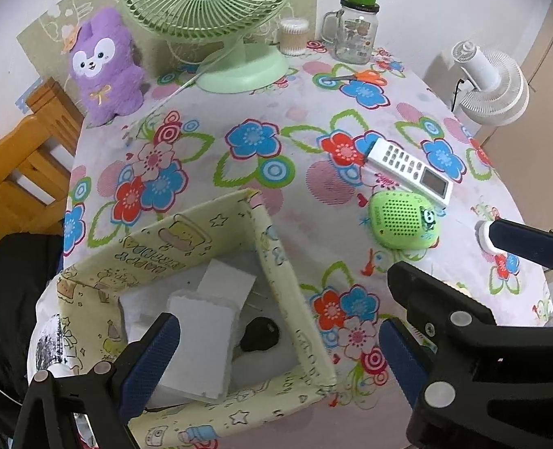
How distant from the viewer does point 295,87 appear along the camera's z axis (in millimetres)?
378

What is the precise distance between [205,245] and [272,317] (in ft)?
0.301

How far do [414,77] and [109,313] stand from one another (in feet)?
2.135

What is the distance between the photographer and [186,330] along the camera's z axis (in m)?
0.168

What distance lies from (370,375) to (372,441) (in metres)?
0.079

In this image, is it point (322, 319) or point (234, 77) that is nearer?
point (322, 319)

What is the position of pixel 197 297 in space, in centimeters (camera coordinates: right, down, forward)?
(-6.1, 5.5, 17.9)

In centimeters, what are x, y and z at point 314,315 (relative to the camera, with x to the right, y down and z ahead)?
(3.8, 9.0, 23.3)

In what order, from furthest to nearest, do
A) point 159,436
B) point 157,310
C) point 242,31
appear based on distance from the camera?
1. point 242,31
2. point 157,310
3. point 159,436

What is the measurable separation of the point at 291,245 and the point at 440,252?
0.183 meters

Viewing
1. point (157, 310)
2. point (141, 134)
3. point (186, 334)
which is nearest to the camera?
point (186, 334)

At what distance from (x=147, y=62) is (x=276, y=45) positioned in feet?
0.903

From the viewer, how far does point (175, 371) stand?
0.156 metres

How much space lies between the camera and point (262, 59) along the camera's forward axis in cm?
38.8

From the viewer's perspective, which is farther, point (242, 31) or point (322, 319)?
point (242, 31)

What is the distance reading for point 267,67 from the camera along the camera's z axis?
0.381 metres

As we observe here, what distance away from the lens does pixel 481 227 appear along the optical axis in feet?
0.837

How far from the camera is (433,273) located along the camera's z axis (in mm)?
244

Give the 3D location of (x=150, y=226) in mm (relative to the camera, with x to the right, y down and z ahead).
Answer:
(-94, 0, 171)

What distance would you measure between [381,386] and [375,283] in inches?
4.38

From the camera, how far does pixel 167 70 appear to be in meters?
0.429

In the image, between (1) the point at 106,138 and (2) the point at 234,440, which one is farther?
(1) the point at 106,138

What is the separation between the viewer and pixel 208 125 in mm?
346
